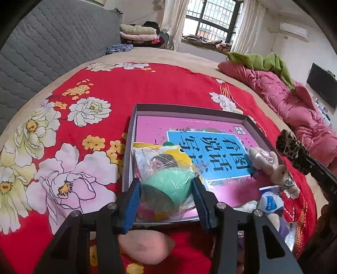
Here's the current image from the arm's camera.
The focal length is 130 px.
Who's closer to the camera, the peach soft ball at (147, 245) or the small plush toy at (267, 160)?
the peach soft ball

How far off is the shallow grey box at (190, 108) from whoever took this picture? Roughly is fine.
approximately 28 cm

Range to point (273, 126)? Roughly is fine.
approximately 38 cm

the depth at the red floral blanket at (147, 86)? Roughly is fine.
approximately 36 cm

What distance separates point (121, 237) from the shallow grey box at (190, 108)? Roughly is fine.
approximately 27 cm

